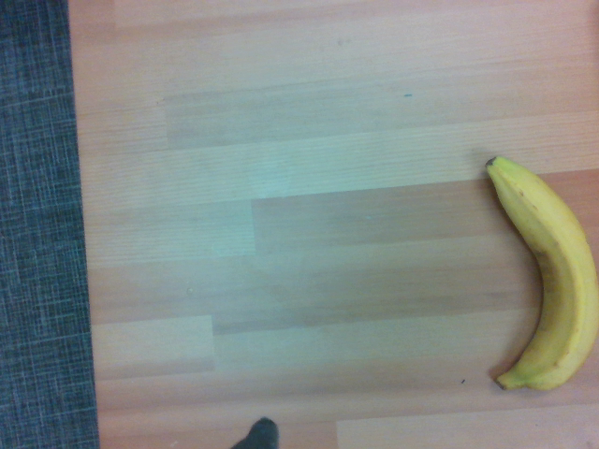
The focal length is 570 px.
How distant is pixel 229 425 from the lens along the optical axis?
423mm

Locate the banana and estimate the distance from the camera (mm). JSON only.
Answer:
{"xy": [551, 277], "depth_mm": 401}

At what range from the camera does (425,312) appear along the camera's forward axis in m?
0.421

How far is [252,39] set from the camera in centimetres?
43.6

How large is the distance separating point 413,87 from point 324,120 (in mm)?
71

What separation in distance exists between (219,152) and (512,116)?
220 mm

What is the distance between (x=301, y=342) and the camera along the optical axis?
0.424 m

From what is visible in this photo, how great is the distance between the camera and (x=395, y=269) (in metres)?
0.423

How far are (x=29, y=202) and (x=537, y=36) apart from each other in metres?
0.455

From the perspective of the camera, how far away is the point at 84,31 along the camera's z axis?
0.442 m

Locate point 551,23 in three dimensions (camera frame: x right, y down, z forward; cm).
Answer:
(18.6, -14.5, 42.4)

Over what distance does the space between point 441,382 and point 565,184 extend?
0.559 feet

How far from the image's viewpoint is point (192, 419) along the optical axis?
1.394 ft

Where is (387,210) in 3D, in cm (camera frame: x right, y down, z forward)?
(6.5, -0.7, 42.5)

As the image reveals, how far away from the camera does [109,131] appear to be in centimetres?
43.8
